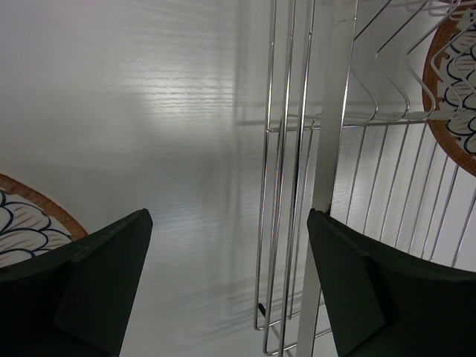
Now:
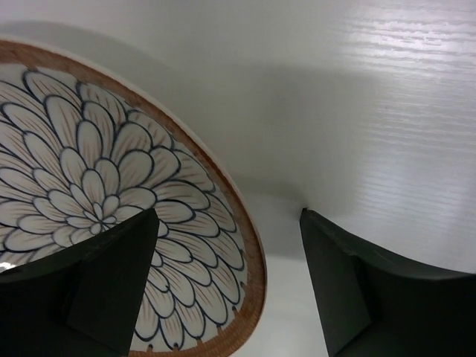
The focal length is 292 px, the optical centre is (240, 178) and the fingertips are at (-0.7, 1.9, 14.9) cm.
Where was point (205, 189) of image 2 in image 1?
[41, 227]
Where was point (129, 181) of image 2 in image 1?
out of view
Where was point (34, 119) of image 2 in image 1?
out of view
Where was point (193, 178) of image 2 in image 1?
[26, 223]
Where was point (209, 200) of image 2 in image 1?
[46, 236]
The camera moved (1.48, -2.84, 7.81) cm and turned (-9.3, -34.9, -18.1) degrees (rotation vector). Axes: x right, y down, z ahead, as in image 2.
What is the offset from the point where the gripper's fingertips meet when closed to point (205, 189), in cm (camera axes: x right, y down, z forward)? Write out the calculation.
Same point in image 1: (41, 227)
Lens distortion: small
Without the rotation = (41, 227) rotated by (9.3, 34.9, 18.1) degrees = (244, 147)
Parallax in y = 147 − 189 = -42 px
Pixels from centre = 147 − 178 = -31 px
Depth = (focal length × move down − pixels from centre × move ahead) ÷ parallax = (292 × (-2.84) − (-31) × 7.81) ÷ (-42) = (-829.28 − (-242.11)) ÷ (-42) = -587.17 ÷ (-42) = 14.0 cm
Right of the camera = (x − centre x) × depth ÷ focal length = (205 − 240) × 14.0 ÷ 292 = -1.7 cm
Down from the camera = (y − centre y) × depth ÷ focal length = (189 − 178) × 14.0 ÷ 292 = 0.5 cm
Offset = (right, down, depth) − fingertips = (-1.7, 0.5, 14.0) − (-0.7, 1.9, 14.9) = (-1.0, -1.4, -0.9) cm
Would the fingertips close on that exact spot? maybe
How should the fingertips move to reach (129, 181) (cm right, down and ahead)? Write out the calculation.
Same point in image 1: out of view, so can't triangulate
Estimated depth ≈ 15.1 cm
Right of the camera = (x − centre x) × depth ÷ focal length = (129 − 240) × 15.1 ÷ 292 = -5.7 cm
Down from the camera = (y − centre y) × depth ÷ focal length = (181 − 178) × 15.1 ÷ 292 = 0.2 cm
Offset = (right, down, depth) − fingertips = (-5.7, 0.2, 15.1) − (-0.7, 1.9, 14.9) = (-5.0, -1.7, 0.2) cm
Would the fingertips close on that exact spot? no
